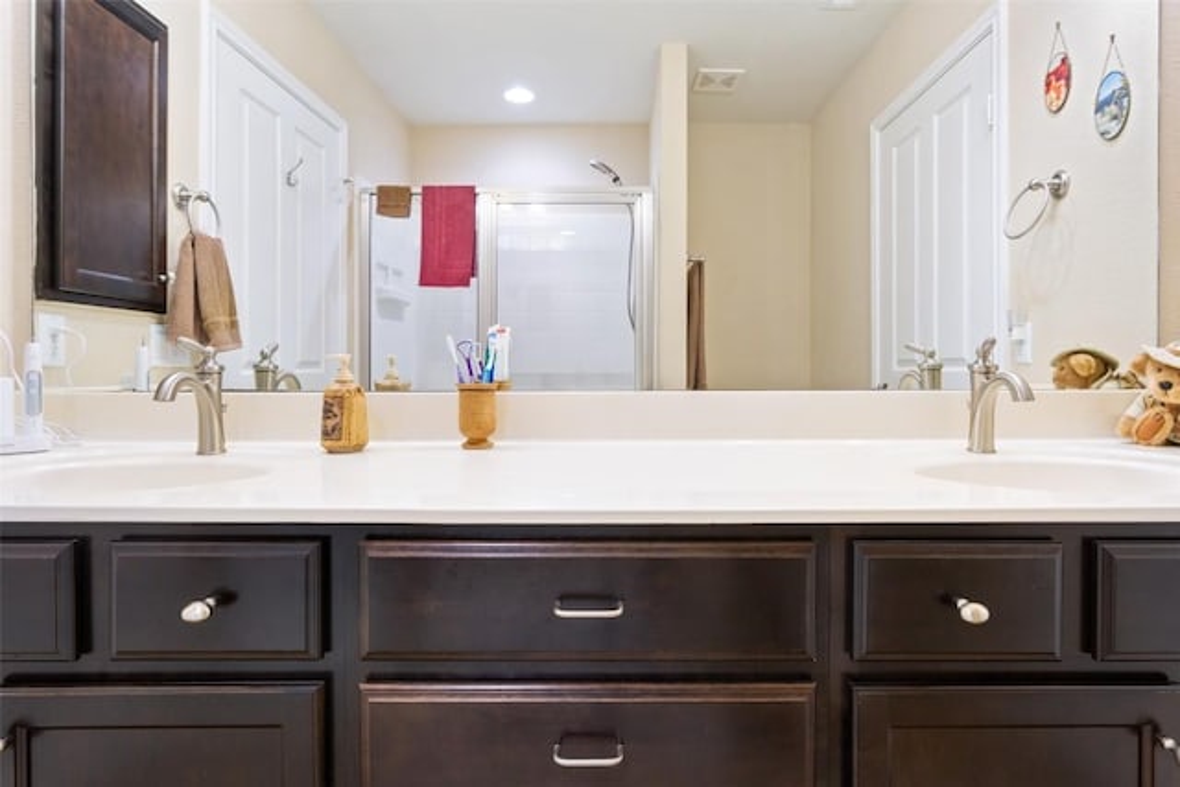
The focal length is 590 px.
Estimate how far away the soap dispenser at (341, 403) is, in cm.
112.5
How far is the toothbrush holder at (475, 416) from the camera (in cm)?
117.6
